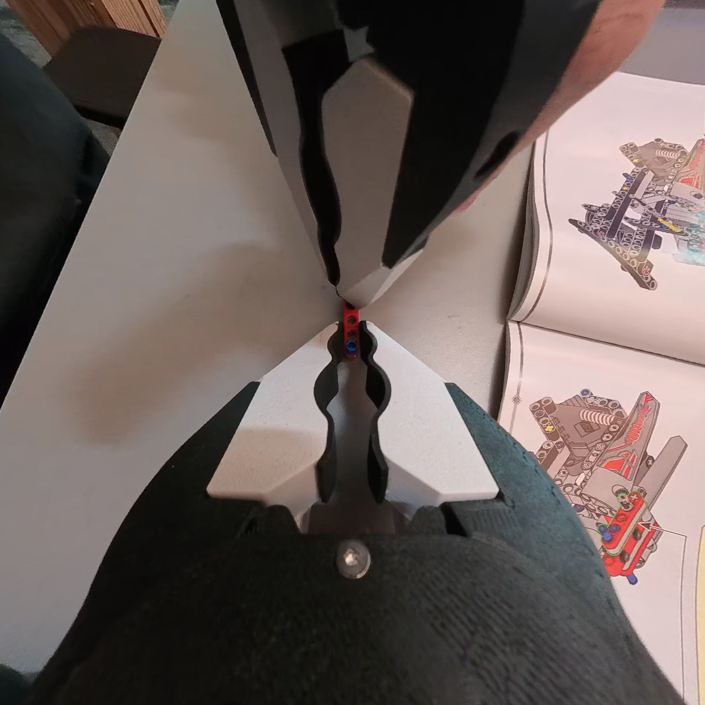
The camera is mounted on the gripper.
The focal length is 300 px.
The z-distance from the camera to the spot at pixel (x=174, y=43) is 22.0 cm.
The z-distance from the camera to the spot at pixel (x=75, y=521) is 13.4 cm.
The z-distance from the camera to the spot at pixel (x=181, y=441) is 14.3 cm.
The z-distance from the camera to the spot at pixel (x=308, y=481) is 6.9 cm.
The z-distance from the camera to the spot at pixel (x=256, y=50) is 7.4 cm.
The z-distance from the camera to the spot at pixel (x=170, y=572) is 5.1 cm.
